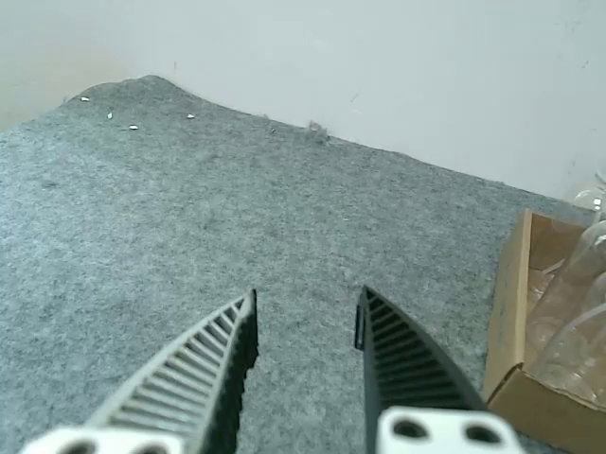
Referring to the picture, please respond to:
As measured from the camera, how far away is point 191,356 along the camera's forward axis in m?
0.100

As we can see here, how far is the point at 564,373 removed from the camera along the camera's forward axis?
0.851ft

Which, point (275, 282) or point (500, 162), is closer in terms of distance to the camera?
point (275, 282)

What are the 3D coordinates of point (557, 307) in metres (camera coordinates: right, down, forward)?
(0.160, 0.049, 0.268)

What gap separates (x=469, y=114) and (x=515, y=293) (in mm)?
242

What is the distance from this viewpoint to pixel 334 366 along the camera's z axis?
0.275 meters

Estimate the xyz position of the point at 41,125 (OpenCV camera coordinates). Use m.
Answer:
(-0.306, -0.122, 0.503)

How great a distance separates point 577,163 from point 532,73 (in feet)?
0.343

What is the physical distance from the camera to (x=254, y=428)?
24.0cm

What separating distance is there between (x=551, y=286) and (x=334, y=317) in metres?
0.145

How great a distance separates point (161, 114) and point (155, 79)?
106 millimetres

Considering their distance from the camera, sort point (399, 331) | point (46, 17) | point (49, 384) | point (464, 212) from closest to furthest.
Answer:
point (399, 331)
point (49, 384)
point (464, 212)
point (46, 17)

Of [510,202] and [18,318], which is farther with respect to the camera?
[510,202]

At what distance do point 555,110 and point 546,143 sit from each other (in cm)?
3.5

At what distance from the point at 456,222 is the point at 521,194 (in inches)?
3.81

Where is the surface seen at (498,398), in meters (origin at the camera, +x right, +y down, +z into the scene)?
(0.110, 0.095, 0.239)

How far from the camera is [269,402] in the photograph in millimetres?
253

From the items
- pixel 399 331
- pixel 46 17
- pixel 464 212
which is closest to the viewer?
pixel 399 331

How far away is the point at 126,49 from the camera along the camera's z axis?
605 mm

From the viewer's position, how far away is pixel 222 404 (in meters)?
0.089

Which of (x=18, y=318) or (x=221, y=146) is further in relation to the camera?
(x=221, y=146)

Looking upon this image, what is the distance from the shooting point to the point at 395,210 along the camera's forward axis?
415mm

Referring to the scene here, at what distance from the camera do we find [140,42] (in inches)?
23.12
